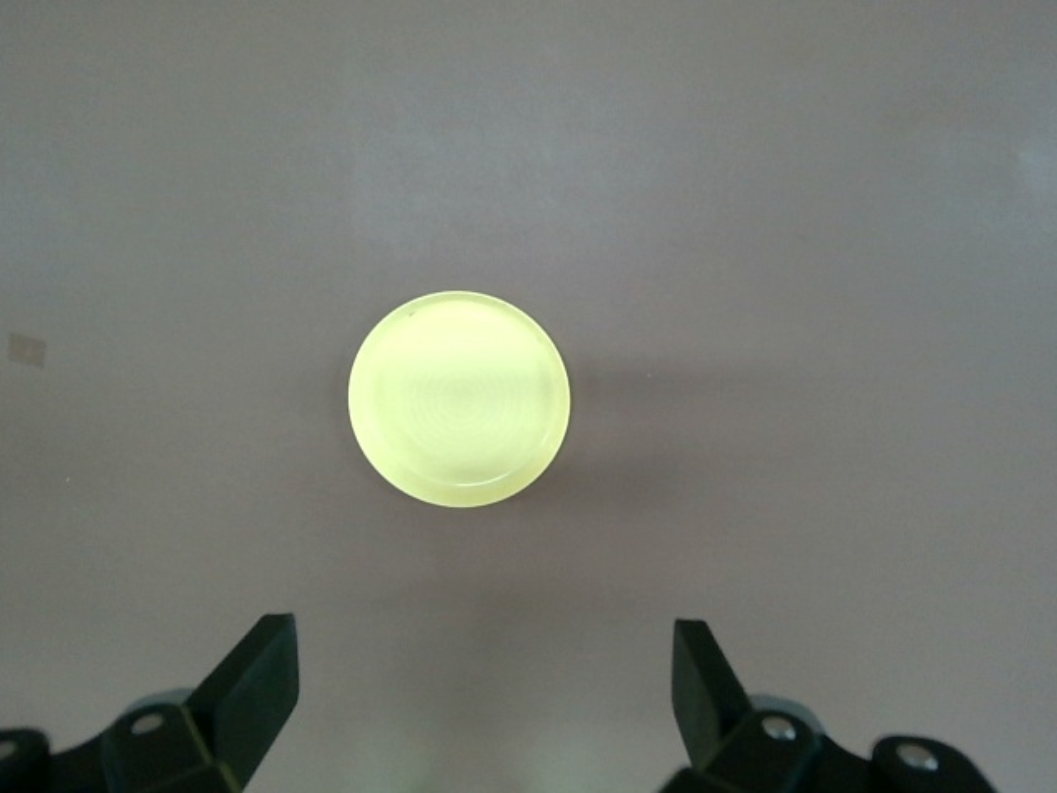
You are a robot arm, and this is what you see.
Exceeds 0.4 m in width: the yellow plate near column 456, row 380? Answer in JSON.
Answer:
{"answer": false}
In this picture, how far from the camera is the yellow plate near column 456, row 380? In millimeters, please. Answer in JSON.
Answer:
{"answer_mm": 549}
